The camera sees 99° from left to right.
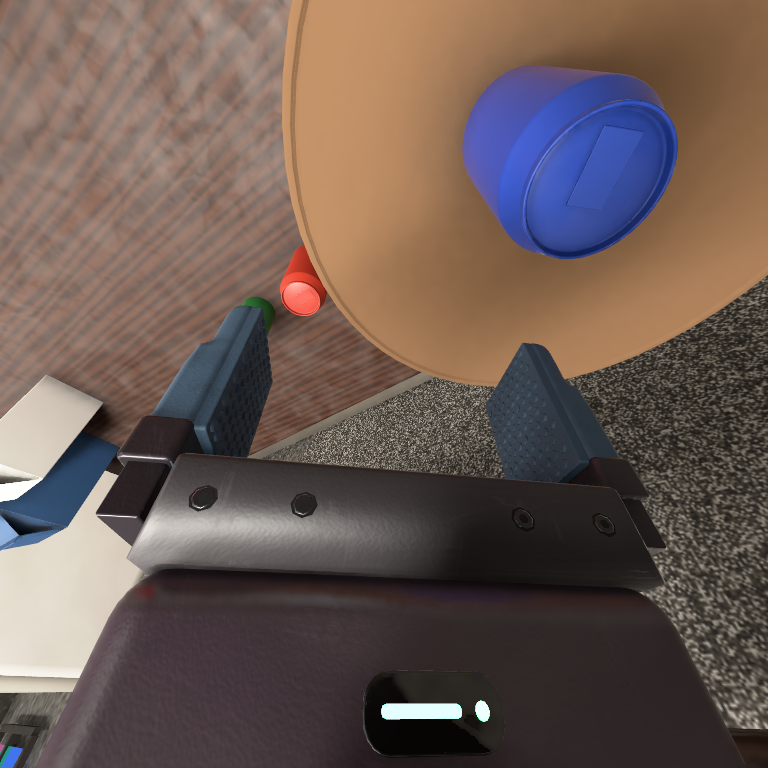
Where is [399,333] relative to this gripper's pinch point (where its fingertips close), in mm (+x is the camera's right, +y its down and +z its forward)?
(12, -39, 175)

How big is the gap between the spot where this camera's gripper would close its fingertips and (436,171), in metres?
0.157

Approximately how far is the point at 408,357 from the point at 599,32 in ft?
0.783

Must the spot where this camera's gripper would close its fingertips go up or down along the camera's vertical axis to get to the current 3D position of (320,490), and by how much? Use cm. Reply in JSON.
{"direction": "down", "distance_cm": 2.9}

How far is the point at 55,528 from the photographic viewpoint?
71.8 centimetres

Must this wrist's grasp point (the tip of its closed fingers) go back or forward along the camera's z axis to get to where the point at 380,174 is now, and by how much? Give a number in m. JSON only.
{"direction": "forward", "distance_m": 0.082}

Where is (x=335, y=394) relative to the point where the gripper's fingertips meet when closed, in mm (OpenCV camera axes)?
(-110, 32, 590)

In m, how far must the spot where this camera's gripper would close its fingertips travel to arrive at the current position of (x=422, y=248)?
0.153

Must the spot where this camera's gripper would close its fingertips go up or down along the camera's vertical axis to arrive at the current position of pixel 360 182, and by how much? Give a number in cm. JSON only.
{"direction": "up", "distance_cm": 12.6}

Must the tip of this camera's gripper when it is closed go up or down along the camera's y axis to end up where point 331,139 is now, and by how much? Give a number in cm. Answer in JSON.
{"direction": "up", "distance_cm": 14.2}

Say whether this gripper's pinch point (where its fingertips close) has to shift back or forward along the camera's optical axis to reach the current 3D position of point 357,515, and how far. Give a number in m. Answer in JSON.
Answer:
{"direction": "back", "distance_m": 0.071}

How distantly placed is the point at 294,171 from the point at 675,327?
0.351 meters

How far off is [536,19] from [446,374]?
251 mm

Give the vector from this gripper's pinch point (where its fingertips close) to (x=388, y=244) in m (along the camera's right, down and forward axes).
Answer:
(0.001, -0.097, 0.115)

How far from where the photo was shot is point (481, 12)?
0.163 metres

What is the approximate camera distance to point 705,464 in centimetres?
100.1

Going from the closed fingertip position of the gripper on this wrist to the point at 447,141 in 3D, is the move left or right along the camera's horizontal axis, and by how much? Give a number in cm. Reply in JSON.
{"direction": "right", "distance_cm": 3.7}

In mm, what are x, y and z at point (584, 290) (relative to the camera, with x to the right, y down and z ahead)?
(169, -79, 273)

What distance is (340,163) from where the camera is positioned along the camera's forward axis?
20.9cm

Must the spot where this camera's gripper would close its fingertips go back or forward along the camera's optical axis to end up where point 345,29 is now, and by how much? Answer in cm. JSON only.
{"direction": "forward", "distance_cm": 3.6}
